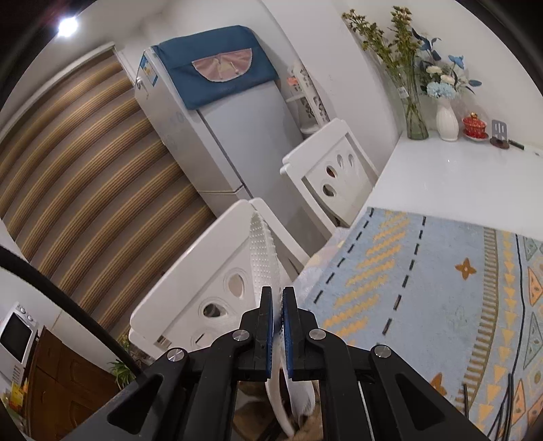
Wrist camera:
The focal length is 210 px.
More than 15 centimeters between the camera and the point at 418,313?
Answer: Yep
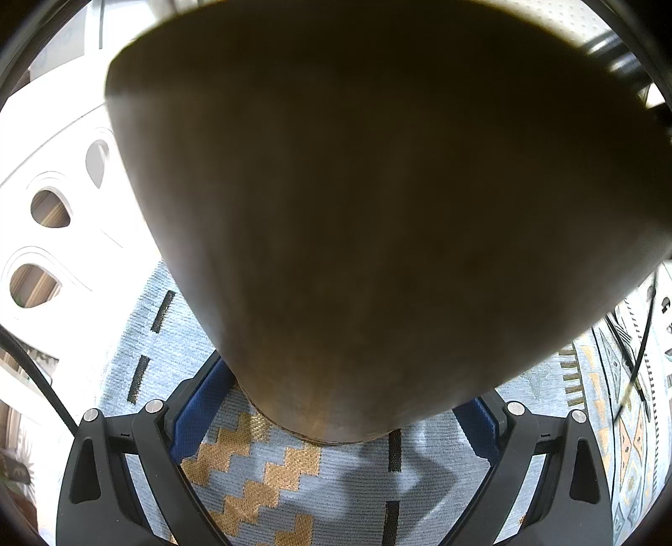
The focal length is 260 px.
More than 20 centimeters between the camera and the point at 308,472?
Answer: Nope
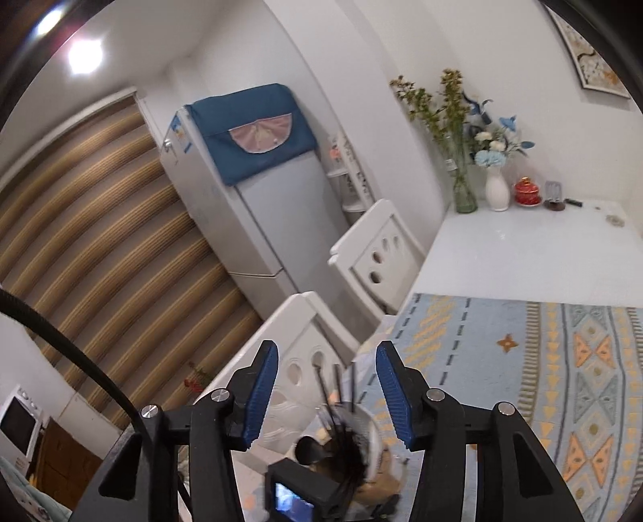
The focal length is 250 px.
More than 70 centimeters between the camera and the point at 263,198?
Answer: Yep
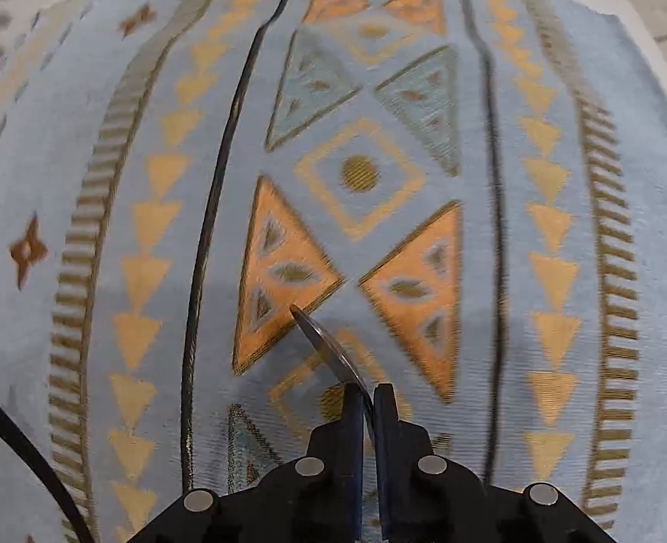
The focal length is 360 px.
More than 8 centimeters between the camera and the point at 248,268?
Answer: Yep
